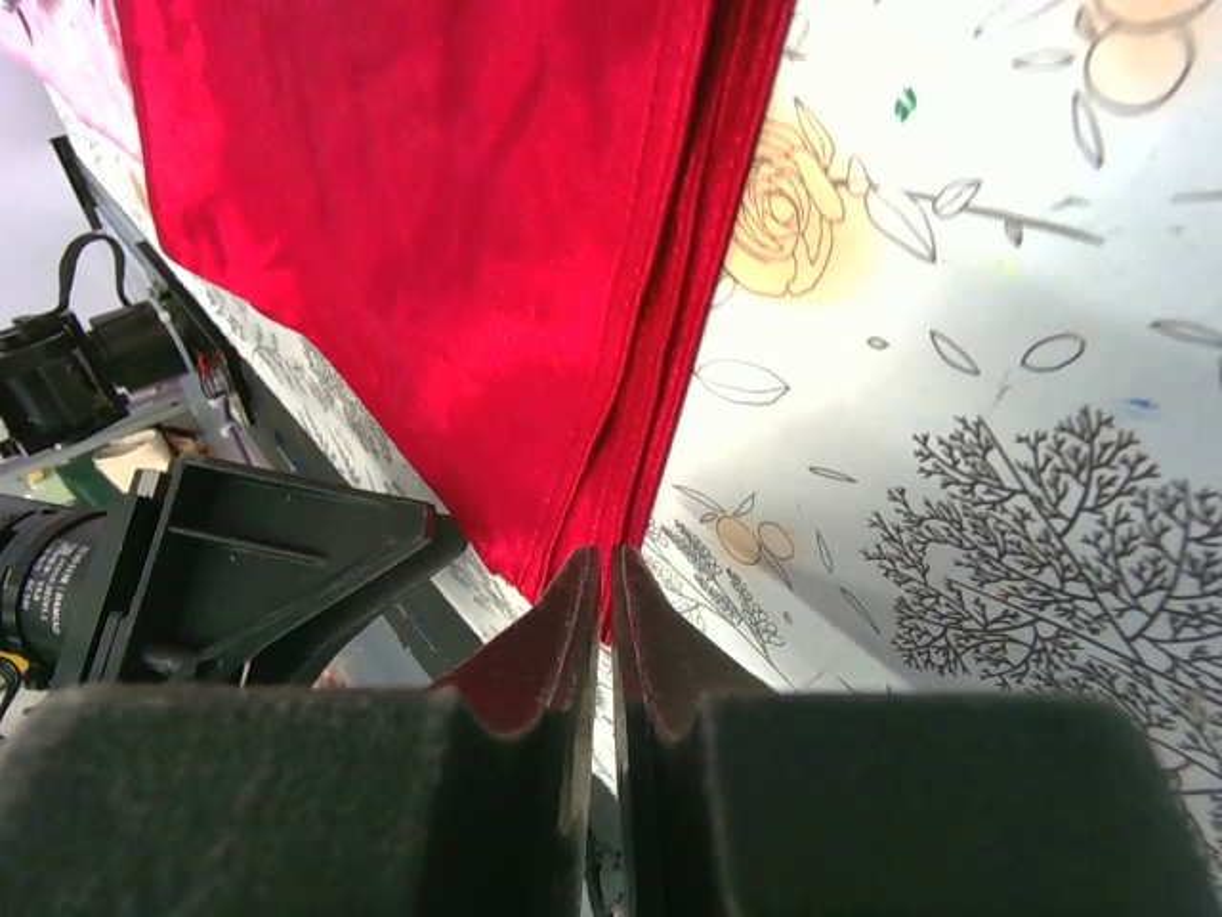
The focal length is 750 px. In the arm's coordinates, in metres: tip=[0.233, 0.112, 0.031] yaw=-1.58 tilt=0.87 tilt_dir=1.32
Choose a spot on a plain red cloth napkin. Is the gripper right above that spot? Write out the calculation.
Plain red cloth napkin: at (478, 195)
Spot straight below the gripper: (687, 511)
Offset right in the picture ~ -0.062 m
Offset up in the picture ~ 0.052 m
Picture right, in the arm's axes = (cos(yaw), sin(yaw)) = (cos(-1.58), sin(-1.58)) = (-0.009, -1.000)
Picture up, in the arm's axes = (-sin(yaw), cos(yaw)) = (1.000, -0.009)
Move = offset right * picture right + offset up * picture up = -0.062 * (-0.009, -1.000) + 0.052 * (1.000, -0.009) = (0.053, 0.062) m
Target = tip + move = (0.233, 0.112) + (0.053, 0.062) = (0.286, 0.174) m
Distance to move = sqrt(0.053**2 + 0.062**2) = 0.082 m
Lined up (within 0.02 m)? 0.082 >= 0.02, so no
